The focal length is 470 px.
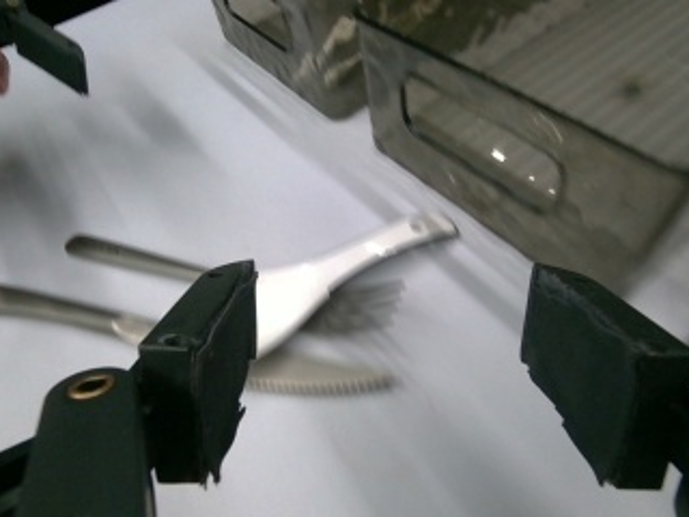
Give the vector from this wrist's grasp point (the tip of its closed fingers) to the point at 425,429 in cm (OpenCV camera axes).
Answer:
(2.1, 5.6, 5.8)

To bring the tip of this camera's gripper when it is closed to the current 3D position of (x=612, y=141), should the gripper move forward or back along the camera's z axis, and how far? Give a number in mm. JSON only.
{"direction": "forward", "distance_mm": 23}

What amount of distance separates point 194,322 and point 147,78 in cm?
33.4

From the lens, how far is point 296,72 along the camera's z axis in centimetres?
28.5

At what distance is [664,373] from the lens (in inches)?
2.57

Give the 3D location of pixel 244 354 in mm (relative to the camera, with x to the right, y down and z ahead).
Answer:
(-19, 18, 89)

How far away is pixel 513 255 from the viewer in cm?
20.8

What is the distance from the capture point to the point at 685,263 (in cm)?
19.2

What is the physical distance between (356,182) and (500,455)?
14.9 cm

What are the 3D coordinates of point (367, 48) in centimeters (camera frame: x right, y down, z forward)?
(1.0, -9.4, 20.9)

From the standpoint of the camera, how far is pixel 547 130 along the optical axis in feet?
0.50

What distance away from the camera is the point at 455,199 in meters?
0.23

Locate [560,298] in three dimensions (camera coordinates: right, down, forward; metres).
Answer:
(0.040, 0.007, 0.086)

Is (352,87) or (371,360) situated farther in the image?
(352,87)

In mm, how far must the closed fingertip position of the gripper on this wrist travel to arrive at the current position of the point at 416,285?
98

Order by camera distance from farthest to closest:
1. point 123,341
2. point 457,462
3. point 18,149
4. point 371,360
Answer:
point 18,149, point 123,341, point 371,360, point 457,462

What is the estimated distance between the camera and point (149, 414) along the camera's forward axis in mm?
67

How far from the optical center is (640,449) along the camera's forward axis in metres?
0.07

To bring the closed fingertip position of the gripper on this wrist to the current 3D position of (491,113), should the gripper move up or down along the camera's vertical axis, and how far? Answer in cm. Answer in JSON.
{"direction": "up", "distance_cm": 5.9}

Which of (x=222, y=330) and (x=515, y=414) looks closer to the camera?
(x=222, y=330)

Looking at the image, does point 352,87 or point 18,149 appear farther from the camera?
point 18,149

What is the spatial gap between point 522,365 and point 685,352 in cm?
11.9

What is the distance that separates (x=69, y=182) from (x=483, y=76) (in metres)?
0.25

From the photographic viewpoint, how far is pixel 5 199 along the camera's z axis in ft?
0.95

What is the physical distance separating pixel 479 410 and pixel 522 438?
1.7 centimetres

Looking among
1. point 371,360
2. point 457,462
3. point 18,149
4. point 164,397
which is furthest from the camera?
point 18,149

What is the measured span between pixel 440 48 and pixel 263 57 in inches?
4.88
